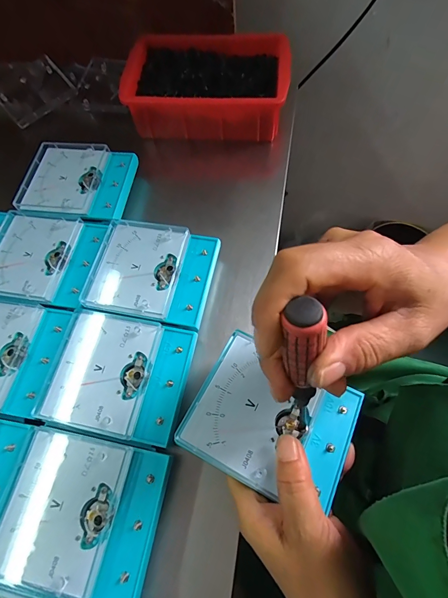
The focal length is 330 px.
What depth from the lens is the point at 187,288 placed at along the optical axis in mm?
317

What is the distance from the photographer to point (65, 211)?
35.6 cm

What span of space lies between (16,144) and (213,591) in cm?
58.8

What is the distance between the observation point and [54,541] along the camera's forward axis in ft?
0.763

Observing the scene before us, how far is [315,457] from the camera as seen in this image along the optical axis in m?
0.233

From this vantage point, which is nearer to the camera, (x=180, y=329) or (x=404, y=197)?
(x=180, y=329)

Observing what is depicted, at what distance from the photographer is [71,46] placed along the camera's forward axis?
476mm

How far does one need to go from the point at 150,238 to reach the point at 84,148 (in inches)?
6.38

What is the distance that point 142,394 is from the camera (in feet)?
0.904

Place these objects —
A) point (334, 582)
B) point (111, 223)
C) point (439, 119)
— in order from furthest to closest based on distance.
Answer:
point (439, 119) > point (111, 223) > point (334, 582)

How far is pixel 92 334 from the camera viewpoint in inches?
11.68

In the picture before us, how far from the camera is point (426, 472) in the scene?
0.635 feet

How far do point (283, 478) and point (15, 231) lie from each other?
1.142 feet

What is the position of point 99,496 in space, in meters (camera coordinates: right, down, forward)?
(-0.093, 0.147, 0.244)

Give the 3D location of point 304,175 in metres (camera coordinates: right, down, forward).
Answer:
(0.201, -0.307, 0.815)

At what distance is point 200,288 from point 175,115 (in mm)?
235

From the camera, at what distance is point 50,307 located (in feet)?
1.032

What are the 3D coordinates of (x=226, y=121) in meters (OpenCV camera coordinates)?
(0.003, -0.220, 0.406)

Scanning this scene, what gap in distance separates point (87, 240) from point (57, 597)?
0.957ft

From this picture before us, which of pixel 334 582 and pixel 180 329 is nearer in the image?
pixel 334 582

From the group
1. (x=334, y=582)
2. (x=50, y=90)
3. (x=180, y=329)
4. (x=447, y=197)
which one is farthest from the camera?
(x=447, y=197)

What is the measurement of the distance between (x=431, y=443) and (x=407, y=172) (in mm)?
768

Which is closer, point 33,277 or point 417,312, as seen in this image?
point 417,312
